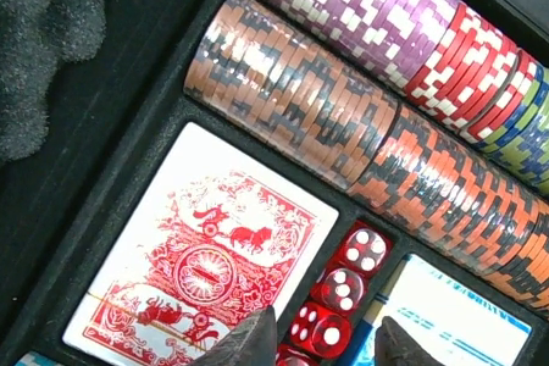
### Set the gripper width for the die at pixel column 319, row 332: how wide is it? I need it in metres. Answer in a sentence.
The width of the die at pixel column 319, row 332 is 0.023 metres.

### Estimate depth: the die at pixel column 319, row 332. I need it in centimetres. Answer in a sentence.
Measured from the camera, the die at pixel column 319, row 332 is 20.3 centimetres away.

